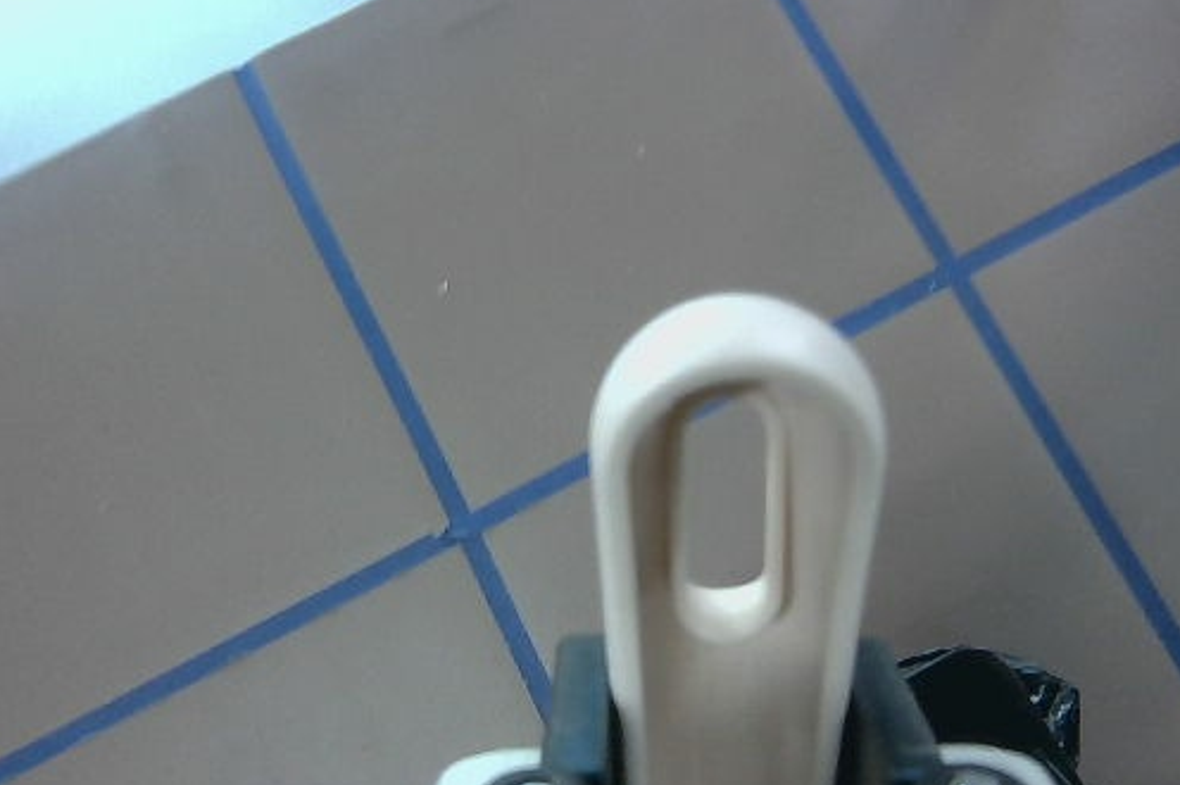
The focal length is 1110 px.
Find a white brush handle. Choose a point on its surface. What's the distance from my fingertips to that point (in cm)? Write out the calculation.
Where the fingertips would meet: at (726, 686), depth ≈ 15.9 cm
White brush handle: at (731, 679), depth ≈ 14.9 cm
Ahead = object depth - fingertip depth = 14.9 - 15.9 = -1.0 cm
Right of the fingertips ≈ 0.0 cm
Down from the fingertips ≈ -0.4 cm
Distance = sqrt(ahead^2 + right^2 + down^2) = sqrt((-1.0)^2 + 0.0^2 + (-0.4)^2) = 1.1 cm
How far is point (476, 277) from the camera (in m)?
0.494
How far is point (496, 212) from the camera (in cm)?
50.0
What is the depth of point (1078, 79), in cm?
50.4
